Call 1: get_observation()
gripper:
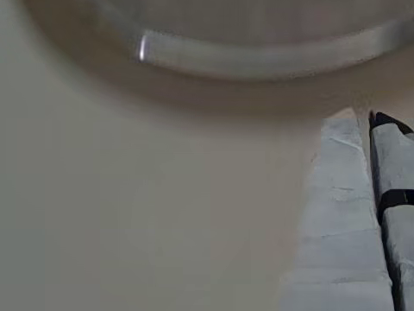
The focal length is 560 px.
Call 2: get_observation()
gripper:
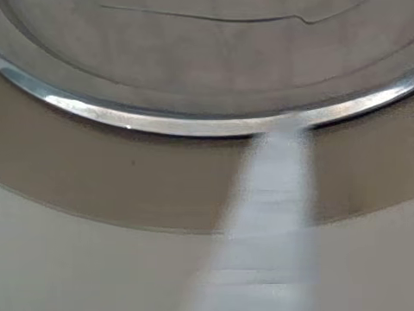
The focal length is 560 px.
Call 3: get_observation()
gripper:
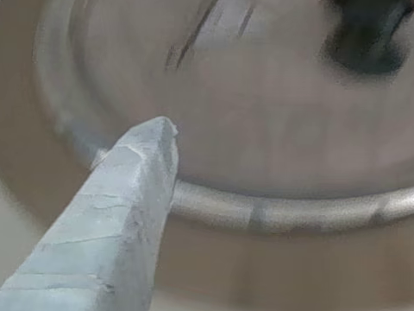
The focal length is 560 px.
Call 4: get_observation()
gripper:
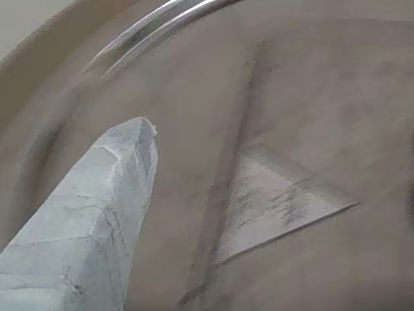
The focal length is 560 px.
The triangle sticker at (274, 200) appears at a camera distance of 0.172 meters.
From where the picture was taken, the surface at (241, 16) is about 0.228 meters away.
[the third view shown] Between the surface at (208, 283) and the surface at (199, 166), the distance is 0.050 meters.
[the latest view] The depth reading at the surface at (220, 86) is 0.207 meters.
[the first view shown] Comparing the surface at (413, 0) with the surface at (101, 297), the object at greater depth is the surface at (413, 0).
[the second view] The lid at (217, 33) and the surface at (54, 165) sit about 0.077 meters from each other.
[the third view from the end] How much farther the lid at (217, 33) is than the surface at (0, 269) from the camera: 0.039 meters.
